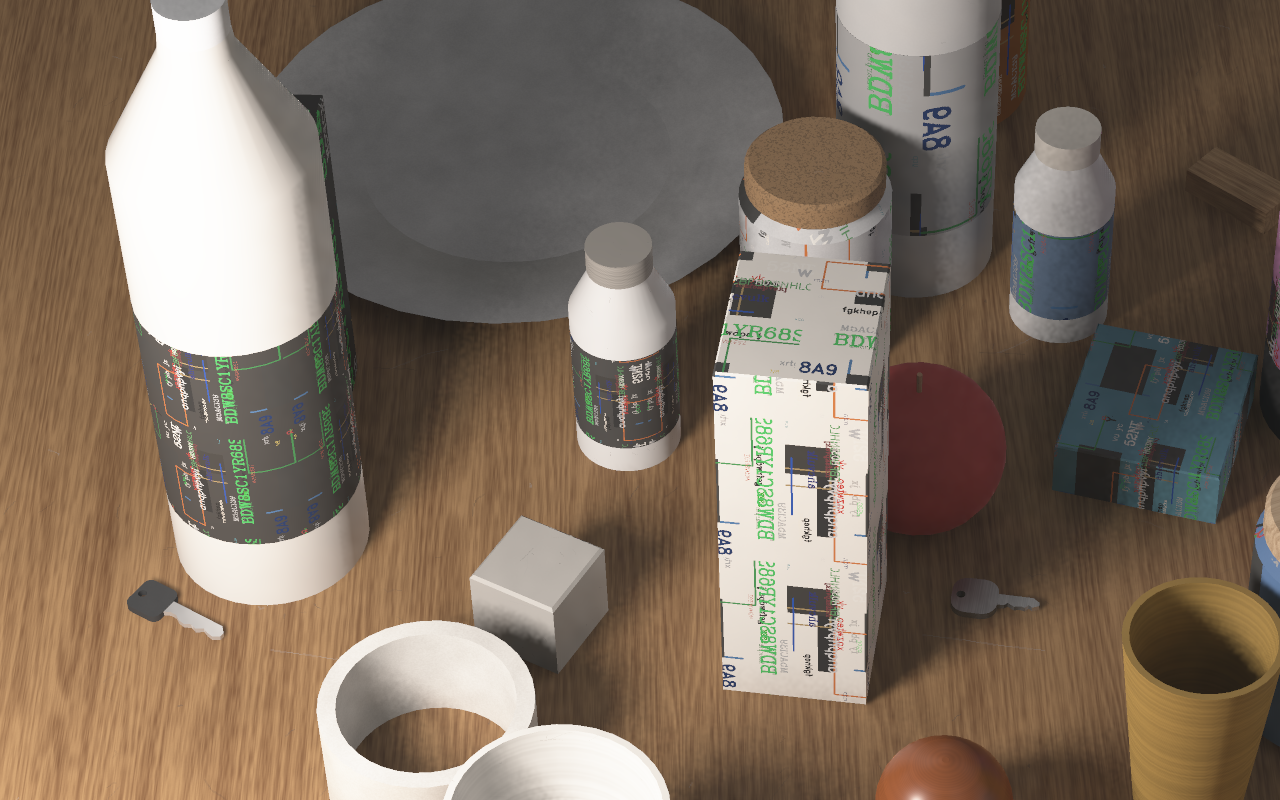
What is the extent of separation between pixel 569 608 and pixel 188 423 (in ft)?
0.599

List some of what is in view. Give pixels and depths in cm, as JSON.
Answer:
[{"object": "bottle", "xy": [238, 314], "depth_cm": 152.7}, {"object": "key", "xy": [985, 599], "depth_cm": 163.4}]

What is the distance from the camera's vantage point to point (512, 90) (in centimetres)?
189.3

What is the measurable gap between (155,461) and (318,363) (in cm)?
17.8

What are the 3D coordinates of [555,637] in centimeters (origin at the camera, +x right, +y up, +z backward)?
(-3.7, -10.3, -159.8)

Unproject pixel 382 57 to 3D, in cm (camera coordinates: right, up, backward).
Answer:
(-13.3, 17.7, -190.5)

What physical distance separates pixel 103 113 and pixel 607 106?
260mm

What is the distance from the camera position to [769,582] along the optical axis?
155.2cm

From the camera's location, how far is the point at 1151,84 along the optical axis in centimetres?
188.3

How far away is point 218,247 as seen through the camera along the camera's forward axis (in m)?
1.500

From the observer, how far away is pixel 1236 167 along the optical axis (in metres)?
1.815

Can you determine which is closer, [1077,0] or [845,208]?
[845,208]

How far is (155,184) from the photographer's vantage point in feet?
4.885

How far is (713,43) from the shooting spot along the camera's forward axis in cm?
189.6

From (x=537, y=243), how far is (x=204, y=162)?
351 millimetres

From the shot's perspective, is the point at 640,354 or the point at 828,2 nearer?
the point at 640,354

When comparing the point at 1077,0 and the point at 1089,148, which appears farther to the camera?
the point at 1077,0

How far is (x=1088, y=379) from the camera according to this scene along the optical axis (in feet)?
5.551
